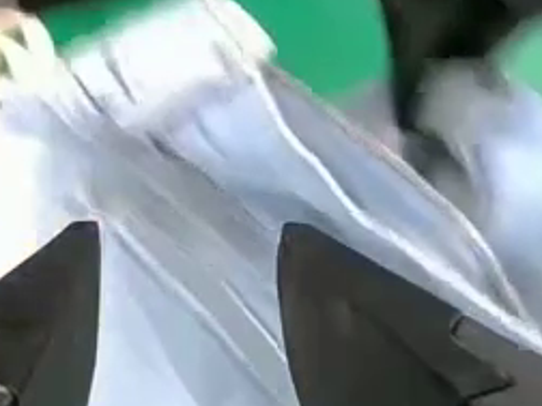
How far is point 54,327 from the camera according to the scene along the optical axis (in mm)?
70

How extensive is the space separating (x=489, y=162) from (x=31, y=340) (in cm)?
26.6

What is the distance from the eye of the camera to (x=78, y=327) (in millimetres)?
81

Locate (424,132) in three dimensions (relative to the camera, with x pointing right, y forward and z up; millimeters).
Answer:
(65, 326, 32)

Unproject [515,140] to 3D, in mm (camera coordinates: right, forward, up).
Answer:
(95, 307, 26)

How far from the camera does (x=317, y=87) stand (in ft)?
1.755

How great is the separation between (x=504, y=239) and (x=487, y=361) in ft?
0.820

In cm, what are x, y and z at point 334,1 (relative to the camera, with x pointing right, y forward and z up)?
(5.0, 59.2, 16.8)

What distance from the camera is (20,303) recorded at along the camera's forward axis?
74 millimetres

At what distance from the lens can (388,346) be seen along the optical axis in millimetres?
77

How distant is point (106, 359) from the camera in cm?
36.9

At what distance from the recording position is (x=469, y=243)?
0.313 m

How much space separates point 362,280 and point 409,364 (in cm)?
1.8

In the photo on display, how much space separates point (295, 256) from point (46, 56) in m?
0.464

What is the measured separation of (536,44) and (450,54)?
0.904ft

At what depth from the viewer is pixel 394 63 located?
32.1 cm

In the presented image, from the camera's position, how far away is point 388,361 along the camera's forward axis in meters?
0.078
